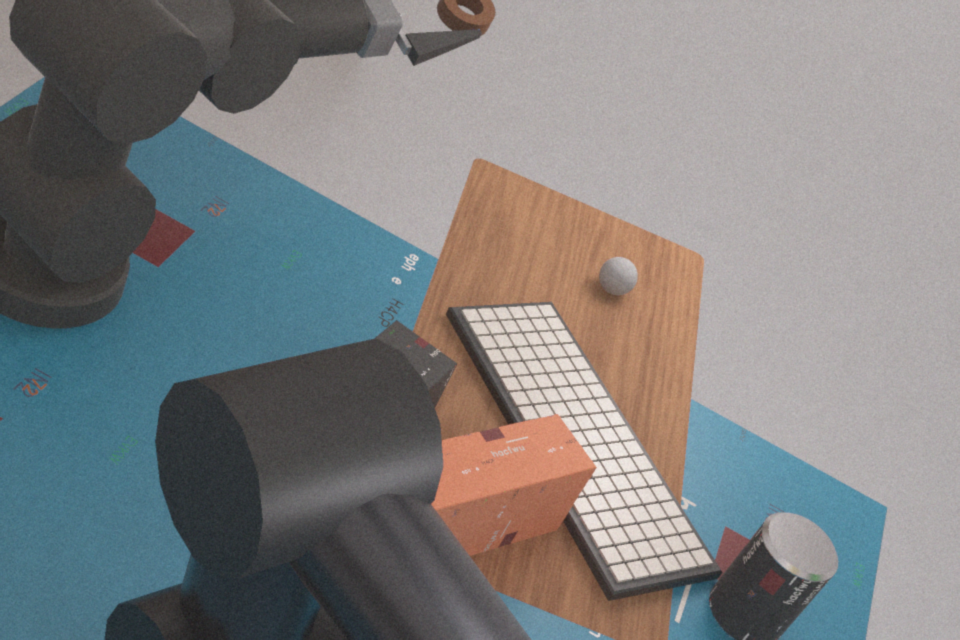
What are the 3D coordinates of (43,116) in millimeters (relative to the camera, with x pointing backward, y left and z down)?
(-1155, 354, -165)

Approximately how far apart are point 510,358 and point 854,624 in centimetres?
41.7

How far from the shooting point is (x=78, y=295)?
1241mm

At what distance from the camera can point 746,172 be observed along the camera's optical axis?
3273 mm

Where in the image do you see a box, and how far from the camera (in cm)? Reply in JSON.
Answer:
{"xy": [510, 482], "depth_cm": 118.9}

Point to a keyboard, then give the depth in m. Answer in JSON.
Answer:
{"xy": [626, 483], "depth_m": 1.354}

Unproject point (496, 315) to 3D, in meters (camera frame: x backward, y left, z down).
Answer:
(-1.467, -0.017, -0.005)

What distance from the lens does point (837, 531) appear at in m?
1.445

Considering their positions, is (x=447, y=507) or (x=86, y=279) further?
(x=86, y=279)

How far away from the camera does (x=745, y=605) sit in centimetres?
125.5

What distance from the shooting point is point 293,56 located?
53.74 inches

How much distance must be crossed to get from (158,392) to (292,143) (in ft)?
4.974

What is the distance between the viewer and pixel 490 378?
1.398 metres

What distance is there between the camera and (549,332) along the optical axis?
1477 millimetres

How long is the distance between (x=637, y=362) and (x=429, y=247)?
114.7 centimetres

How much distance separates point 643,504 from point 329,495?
0.649m

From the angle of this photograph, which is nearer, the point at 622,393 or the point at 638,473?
the point at 638,473

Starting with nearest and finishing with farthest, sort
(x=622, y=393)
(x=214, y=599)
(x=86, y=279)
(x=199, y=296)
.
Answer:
(x=214, y=599), (x=86, y=279), (x=199, y=296), (x=622, y=393)

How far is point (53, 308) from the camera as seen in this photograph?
1.229 metres
